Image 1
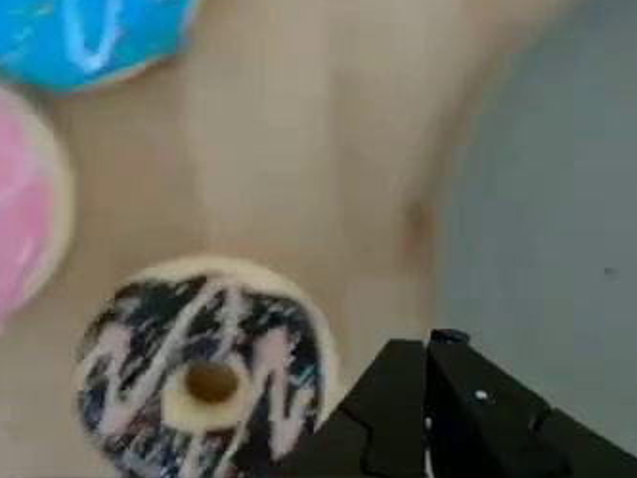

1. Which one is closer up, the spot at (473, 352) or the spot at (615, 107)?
The spot at (473, 352) is closer to the camera.
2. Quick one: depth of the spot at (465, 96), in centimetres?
Depth: 21.7 centimeters.
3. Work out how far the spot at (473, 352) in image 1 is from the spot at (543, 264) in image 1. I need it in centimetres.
About 15.1 centimeters, straight-line.
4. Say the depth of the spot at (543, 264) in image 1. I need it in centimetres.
The spot at (543, 264) in image 1 sits about 23.1 centimeters away.
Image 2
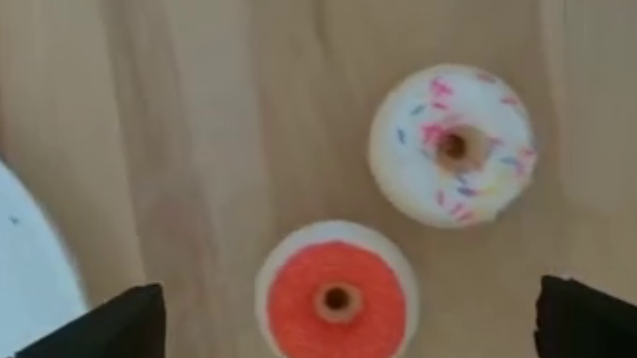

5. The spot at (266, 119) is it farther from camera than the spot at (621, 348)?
Yes.
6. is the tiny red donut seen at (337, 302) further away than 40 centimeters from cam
No.
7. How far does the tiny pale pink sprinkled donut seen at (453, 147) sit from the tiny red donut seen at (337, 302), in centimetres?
5.7 centimeters or so.
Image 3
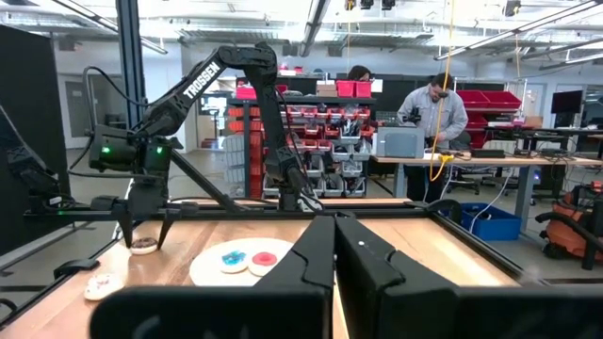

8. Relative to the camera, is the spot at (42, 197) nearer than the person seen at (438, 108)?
Yes.
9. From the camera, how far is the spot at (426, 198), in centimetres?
Close to 278.2 centimeters.
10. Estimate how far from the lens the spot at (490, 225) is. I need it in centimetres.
That's 268.8 centimeters.
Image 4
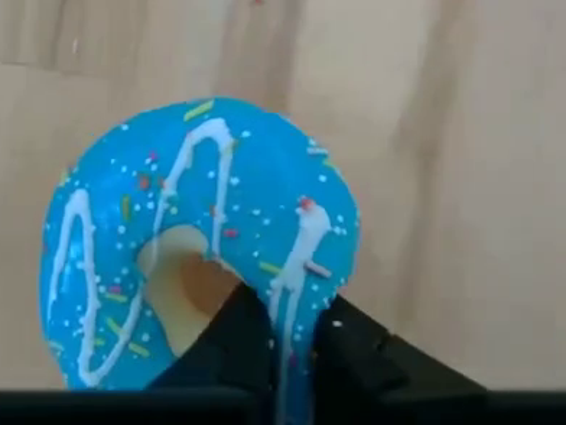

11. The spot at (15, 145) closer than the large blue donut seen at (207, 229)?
No.
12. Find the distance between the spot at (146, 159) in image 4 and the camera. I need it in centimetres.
Its depth is about 10.2 centimeters.
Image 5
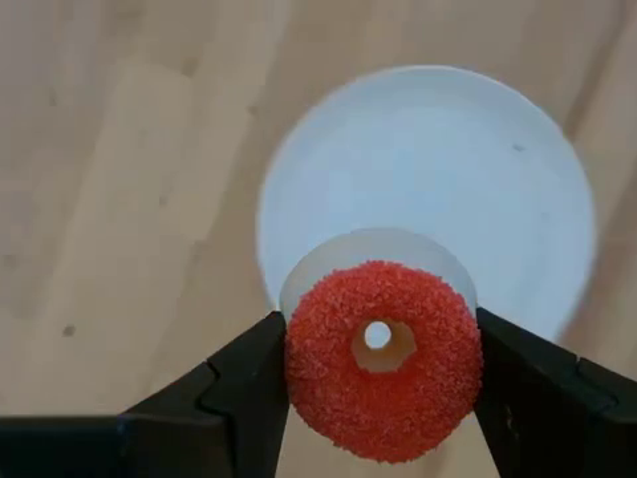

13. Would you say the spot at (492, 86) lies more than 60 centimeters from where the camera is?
No.
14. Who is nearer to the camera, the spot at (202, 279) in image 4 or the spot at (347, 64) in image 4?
The spot at (202, 279) in image 4 is the nearer one.
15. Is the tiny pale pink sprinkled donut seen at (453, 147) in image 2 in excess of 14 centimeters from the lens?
Yes.
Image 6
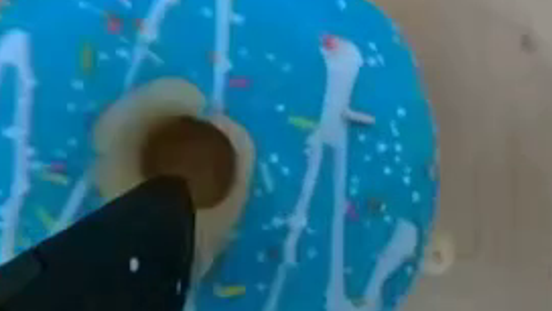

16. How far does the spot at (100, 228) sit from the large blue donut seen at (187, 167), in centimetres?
Roughly 2.5 centimeters in a straight line.
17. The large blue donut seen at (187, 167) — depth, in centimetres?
Depth: 10.5 centimeters.
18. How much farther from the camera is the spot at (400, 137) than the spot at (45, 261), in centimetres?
Depth difference is 2.5 centimeters.
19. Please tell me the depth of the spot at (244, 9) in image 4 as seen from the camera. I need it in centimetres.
Somewhere near 14.4 centimeters.
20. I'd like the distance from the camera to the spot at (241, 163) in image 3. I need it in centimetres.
Roughly 280.5 centimeters.
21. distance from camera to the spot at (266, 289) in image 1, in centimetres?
It's roughly 21.0 centimeters from the lens.
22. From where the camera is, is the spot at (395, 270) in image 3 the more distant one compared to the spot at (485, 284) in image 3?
No.
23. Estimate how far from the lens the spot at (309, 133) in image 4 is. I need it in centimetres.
Close to 14.4 centimeters.
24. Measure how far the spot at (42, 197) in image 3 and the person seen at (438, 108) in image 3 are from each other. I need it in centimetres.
Close to 252.0 centimeters.
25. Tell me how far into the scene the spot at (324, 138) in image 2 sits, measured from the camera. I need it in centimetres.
Depth: 19.8 centimeters.
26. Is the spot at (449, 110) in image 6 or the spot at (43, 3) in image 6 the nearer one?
Should be the spot at (43, 3) in image 6.
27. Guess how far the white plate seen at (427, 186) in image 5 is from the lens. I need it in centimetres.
I'd estimate 27.7 centimeters.
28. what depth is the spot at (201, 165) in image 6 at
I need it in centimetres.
10.4 centimeters or so.
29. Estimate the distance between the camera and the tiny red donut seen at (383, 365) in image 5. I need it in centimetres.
9.1 centimeters from the camera.
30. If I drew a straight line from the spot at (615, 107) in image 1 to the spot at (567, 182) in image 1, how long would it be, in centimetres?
roughly 3.2 centimeters
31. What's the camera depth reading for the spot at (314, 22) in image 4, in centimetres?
I'd say 14.6 centimeters.
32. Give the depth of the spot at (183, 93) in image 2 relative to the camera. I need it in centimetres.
The camera is 19.9 centimeters from the spot at (183, 93) in image 2.
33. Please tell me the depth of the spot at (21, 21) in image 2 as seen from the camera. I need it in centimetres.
Looks like 20.2 centimeters.
